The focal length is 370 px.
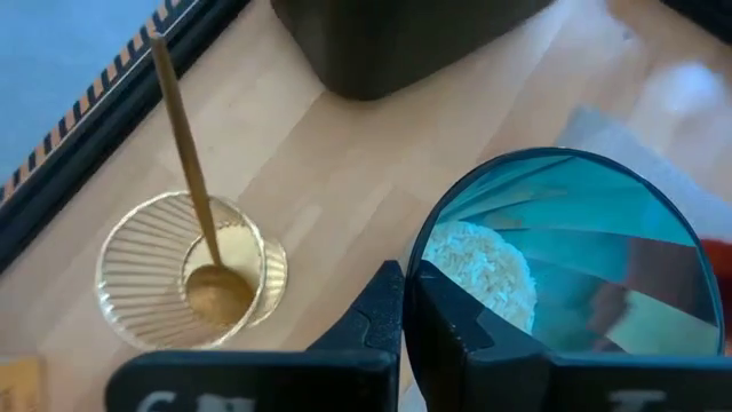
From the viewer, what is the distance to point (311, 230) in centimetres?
29.1

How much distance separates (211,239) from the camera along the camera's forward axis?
0.215 meters

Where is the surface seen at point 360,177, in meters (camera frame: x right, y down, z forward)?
(-0.007, -0.026, 0.303)

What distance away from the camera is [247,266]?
274 millimetres

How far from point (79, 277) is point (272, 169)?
158 mm

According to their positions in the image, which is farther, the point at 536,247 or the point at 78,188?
the point at 78,188

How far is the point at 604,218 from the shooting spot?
5.47 inches

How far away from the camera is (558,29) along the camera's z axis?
35.2 cm

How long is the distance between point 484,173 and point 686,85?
0.371 metres

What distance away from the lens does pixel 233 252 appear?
10.90 inches

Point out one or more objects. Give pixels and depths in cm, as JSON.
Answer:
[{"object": "gold spoon", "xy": [220, 294], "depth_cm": 25.2}, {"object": "gold holder", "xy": [188, 282], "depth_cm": 25.5}]

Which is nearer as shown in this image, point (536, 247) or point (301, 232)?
point (536, 247)

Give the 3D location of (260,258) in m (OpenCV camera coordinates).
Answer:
(-0.080, 0.035, 0.270)

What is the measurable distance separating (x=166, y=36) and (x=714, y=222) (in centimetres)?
49.6

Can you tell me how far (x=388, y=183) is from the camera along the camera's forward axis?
30.5cm

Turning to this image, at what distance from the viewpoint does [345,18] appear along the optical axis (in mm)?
223

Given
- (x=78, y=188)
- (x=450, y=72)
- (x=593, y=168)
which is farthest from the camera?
(x=450, y=72)

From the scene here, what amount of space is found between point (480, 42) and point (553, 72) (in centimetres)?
8.0
